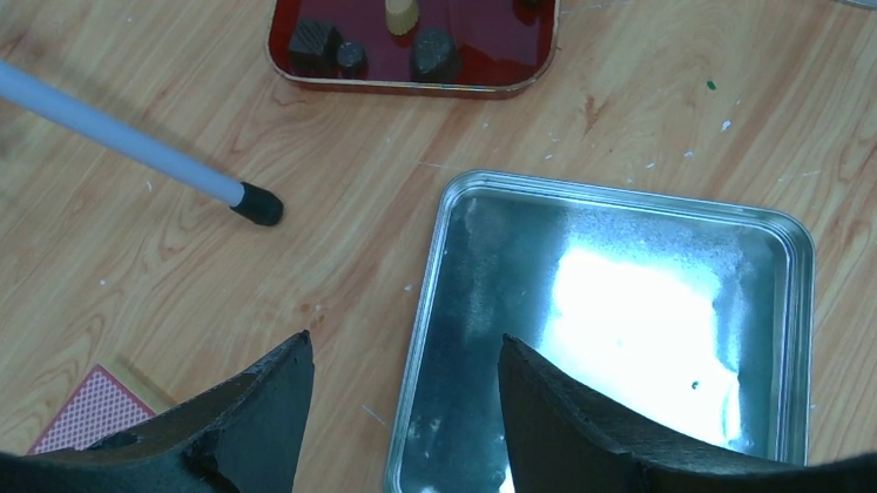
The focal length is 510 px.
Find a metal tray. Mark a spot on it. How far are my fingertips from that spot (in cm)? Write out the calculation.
Where the fingertips would meet: pixel (404, 346), depth ≈ 14.9 cm
Metal tray: pixel (650, 286), depth ≈ 25.9 cm
Forward = object depth - fingertip depth = 25.9 - 14.9 = 11.0 cm
Right of the fingertips ≈ 12.5 cm
Down from the fingertips ≈ -1.7 cm
Straight-line distance = √(forward² + right² + down²) = √(11.0² + 12.5² + (-1.7)²) = 16.7 cm
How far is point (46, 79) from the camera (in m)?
0.338
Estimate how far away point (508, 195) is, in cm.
27.8
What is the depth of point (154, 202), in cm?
30.8
